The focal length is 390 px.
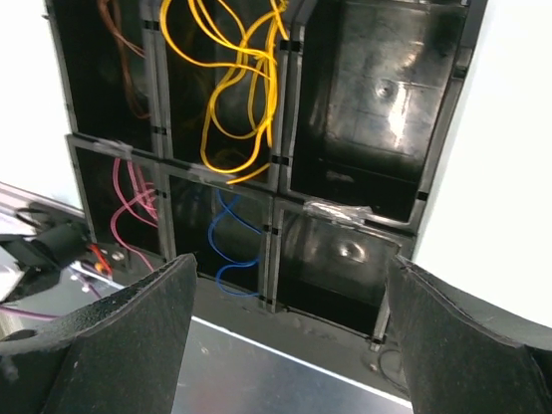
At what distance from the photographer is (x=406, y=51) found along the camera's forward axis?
1.044ft

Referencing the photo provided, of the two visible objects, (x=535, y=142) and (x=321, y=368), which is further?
(x=321, y=368)

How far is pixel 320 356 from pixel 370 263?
17.5cm

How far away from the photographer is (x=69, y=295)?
724 millimetres

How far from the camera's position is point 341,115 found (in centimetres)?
36.4

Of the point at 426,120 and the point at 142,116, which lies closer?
the point at 426,120

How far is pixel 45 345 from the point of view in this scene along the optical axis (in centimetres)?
6.5

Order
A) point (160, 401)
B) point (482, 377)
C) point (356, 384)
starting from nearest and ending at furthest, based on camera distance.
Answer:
point (482, 377) < point (160, 401) < point (356, 384)

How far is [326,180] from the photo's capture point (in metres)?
0.357

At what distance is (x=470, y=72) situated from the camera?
306 mm

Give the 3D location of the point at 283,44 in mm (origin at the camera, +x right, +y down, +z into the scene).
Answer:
(6, -117, 281)

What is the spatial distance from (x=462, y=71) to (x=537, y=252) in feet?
0.669

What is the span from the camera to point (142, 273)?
59.9 centimetres

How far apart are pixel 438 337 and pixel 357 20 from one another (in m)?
0.298

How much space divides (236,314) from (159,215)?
8.30 inches

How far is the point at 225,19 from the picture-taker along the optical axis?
0.370 metres

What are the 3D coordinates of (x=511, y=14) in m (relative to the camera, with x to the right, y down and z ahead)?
(0.174, -0.142, 0.280)
